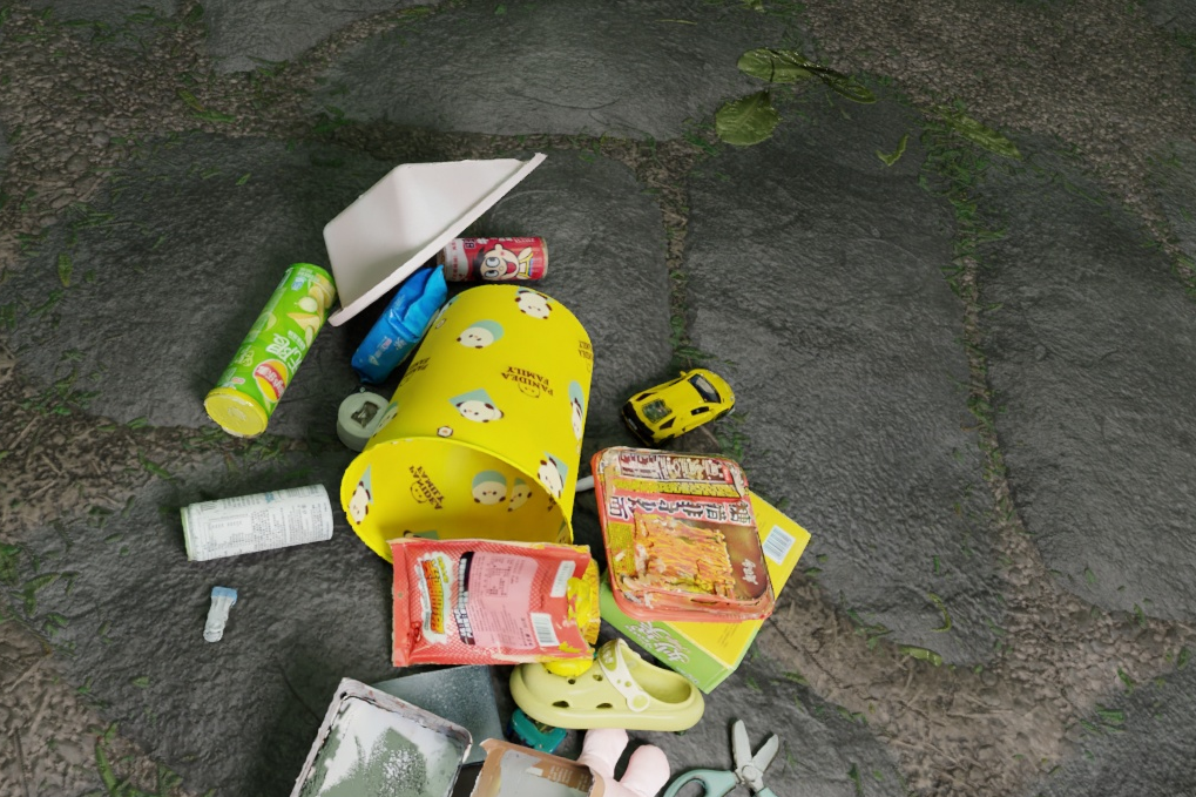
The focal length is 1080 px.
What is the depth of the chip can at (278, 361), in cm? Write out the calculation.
Opposite edges: (325, 270), (225, 430)
Real span parallel to the image plane ≈ 21.3 cm
Apparent span = √((325 − 225)² + (430 − 270)²) = 189 px
Distance from the camera = focal length × real span ÷ apparent span = 1080 × 21.3 ÷ 189 = 121.7 cm
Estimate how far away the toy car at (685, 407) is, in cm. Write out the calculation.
Opposite edges: (629, 429), (728, 383)
Real span parallel to the image plane ≈ 13.0 cm
Apparent span = √((728 − 629)² + (429 − 383)²) = 109 px
Distance from the camera = focal length × real span ÷ apparent span = 1080 × 13.0 ÷ 109 = 128.8 cm
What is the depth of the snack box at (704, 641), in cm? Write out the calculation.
Opposite edges: (760, 497), (648, 652)
Real span parallel to the image plane ≈ 20.1 cm
Apparent span = √((760 − 648)² + (652 − 497)²) = 191 px
Distance from the camera = focal length × real span ÷ apparent span = 1080 × 20.1 ÷ 191 = 113.7 cm
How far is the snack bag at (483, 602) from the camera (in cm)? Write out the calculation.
Opposite edges: (392, 613), (599, 610)
Real span parallel to the image plane ≈ 19.7 cm
Apparent span = √((599 − 392)² + (613 − 610)²) = 207 px
Distance from the camera = focal length × real span ÷ apparent span = 1080 × 19.7 ÷ 207 = 102.8 cm
